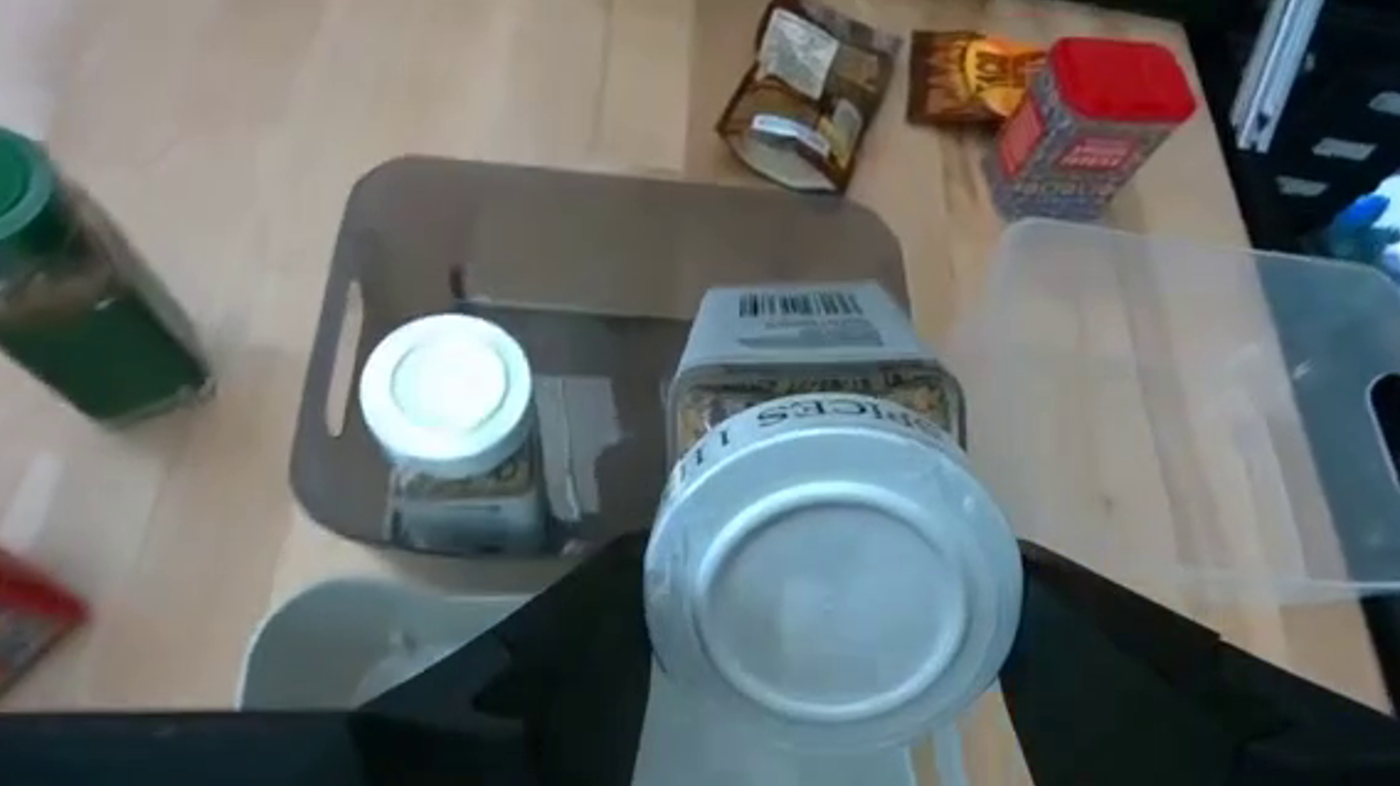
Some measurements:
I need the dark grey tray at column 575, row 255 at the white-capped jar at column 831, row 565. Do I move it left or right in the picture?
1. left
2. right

2. right

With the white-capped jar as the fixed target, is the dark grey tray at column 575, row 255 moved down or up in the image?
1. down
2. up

1. down

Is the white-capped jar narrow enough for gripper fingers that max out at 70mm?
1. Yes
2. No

1. Yes

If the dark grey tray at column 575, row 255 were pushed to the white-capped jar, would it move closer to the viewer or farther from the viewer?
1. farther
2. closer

2. closer

